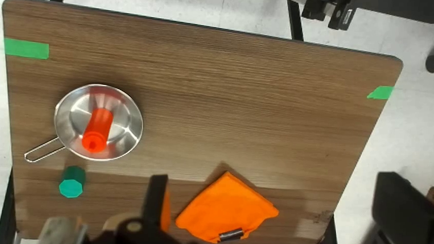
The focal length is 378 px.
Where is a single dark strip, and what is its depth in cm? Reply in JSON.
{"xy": [231, 235], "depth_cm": 79.0}
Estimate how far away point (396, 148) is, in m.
1.660
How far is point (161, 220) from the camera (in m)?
0.127
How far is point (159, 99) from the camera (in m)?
0.616
